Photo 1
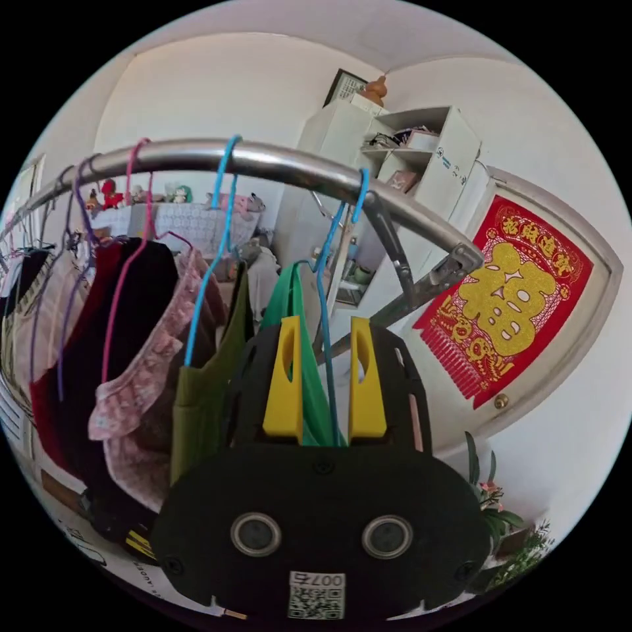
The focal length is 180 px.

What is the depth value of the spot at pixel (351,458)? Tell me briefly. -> I'd say 1.8 in.
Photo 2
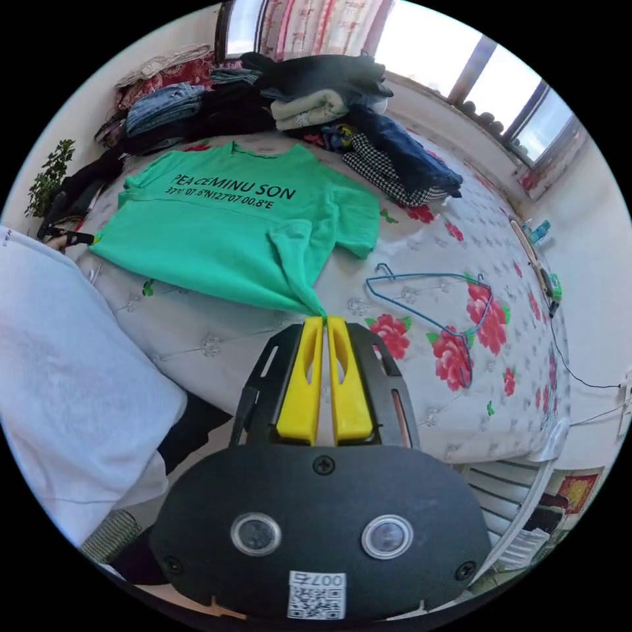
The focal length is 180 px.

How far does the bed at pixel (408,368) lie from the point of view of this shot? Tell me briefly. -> 12.9 in or so.
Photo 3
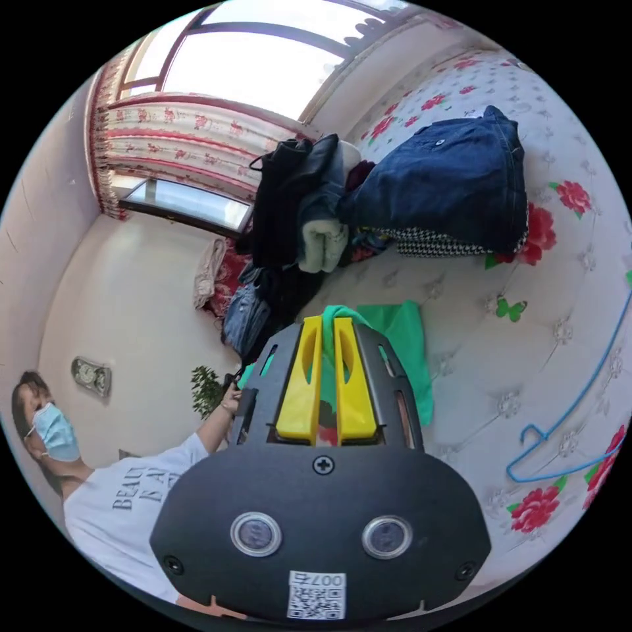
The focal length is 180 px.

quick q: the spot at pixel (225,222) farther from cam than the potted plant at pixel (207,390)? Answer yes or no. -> yes
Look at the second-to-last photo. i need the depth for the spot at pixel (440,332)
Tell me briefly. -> 14.3 in, roughly.
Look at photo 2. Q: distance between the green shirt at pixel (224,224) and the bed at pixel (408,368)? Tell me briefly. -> It's about 19.0 in.
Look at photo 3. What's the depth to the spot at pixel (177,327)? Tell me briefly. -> 63.0 in, roughly.
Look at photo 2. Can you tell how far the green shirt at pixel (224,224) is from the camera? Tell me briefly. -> About 13.3 in from the camera.
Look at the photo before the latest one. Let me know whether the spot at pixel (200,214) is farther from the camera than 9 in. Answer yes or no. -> yes
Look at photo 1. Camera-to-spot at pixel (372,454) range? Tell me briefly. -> 1.8 in from the camera.
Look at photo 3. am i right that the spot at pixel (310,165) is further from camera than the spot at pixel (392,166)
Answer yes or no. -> yes
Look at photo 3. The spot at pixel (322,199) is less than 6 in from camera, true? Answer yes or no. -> no
